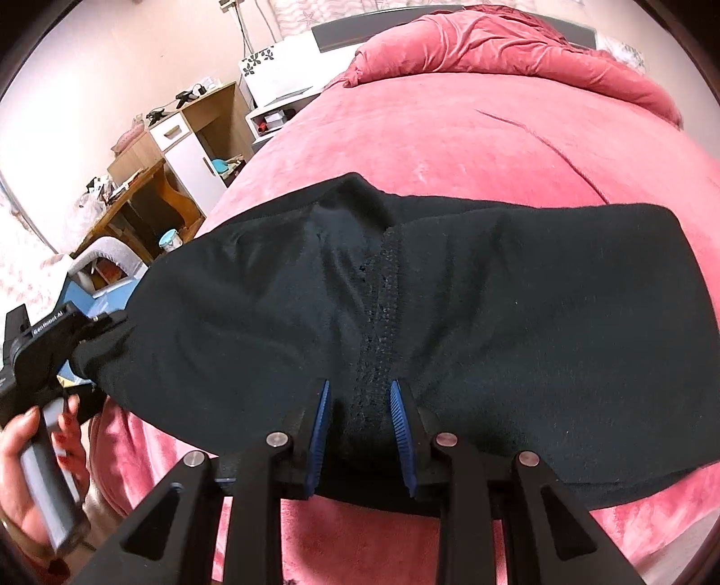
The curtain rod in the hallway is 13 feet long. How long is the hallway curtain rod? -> The hallway curtain rod is 13 feet long.
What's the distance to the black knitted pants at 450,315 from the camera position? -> 13.8 centimeters or so.
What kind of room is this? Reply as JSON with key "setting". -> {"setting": "bedroom"}
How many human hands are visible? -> Just one hand.
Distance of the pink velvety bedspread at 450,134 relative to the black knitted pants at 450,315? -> Roughly 30.8 centimeters.
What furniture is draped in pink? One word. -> Bed
